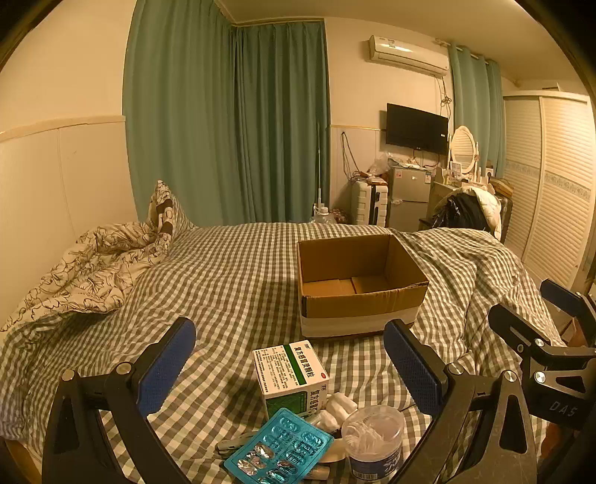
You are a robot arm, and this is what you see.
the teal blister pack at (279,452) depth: 0.16 meters
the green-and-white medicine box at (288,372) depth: 0.24 meters
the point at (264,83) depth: 1.85 meters
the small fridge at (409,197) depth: 1.83 meters
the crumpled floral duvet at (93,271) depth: 0.49 meters
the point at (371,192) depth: 1.82 meters
